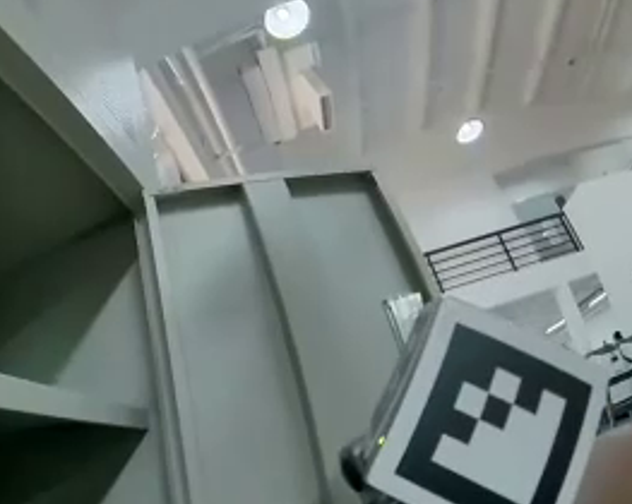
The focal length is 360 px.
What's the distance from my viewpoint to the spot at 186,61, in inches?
152.3

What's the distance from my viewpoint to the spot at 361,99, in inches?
193.9

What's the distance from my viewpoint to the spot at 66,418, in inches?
7.0

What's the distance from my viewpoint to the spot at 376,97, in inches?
195.6

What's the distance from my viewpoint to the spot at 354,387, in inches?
12.0

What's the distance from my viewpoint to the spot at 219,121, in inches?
171.7

